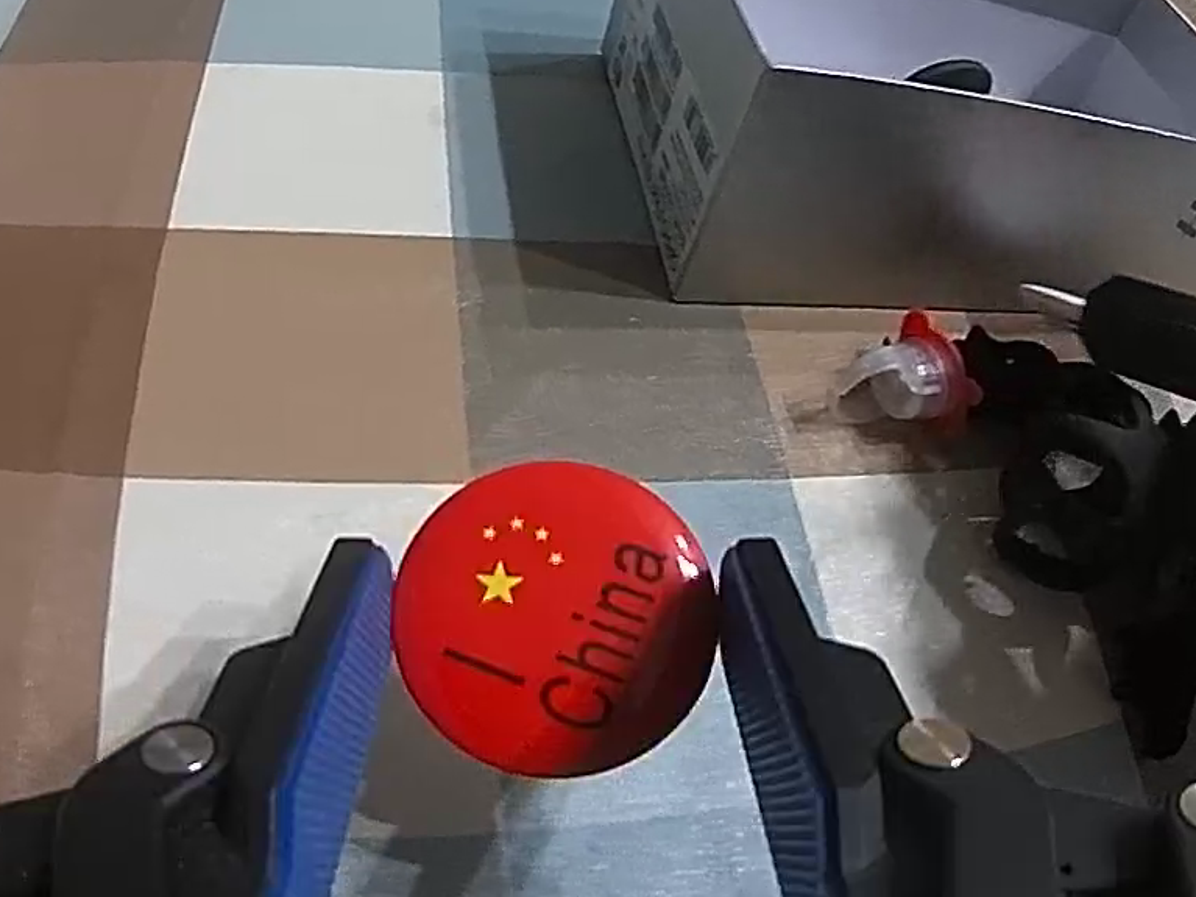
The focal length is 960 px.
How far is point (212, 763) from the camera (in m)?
0.075
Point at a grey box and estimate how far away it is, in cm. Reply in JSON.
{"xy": [850, 8], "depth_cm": 26.6}
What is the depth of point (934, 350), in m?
0.195
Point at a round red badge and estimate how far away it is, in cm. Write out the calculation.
Position in the image: (555, 599)
Edges: (555, 462), (555, 776)
Apparent span = 776 - 462 = 314 px
True span ~ 4.1 cm
Depth = focal length * true span / apparent span = 960 * 4.1 / 314 = 12.5 cm
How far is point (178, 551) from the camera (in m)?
0.153
